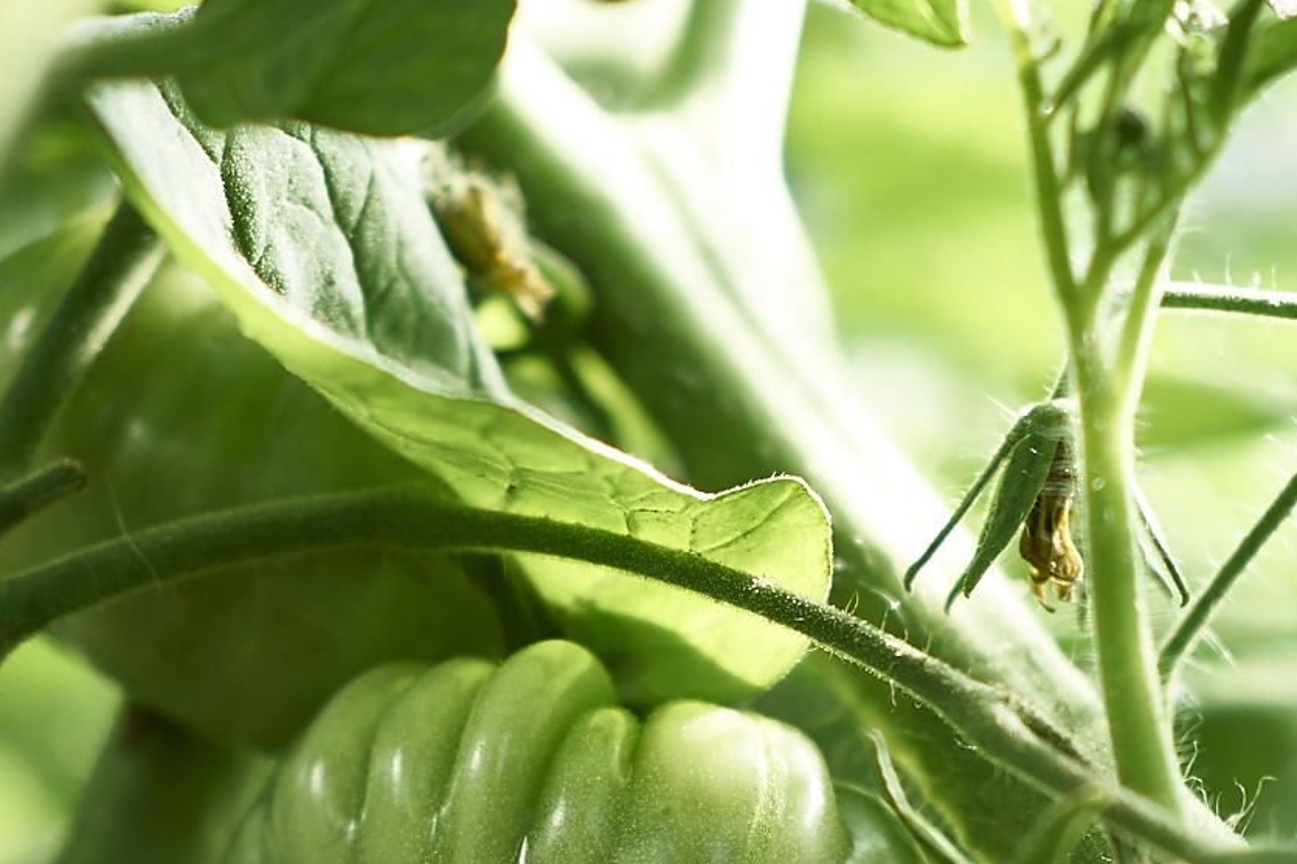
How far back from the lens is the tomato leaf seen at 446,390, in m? about 0.228 m
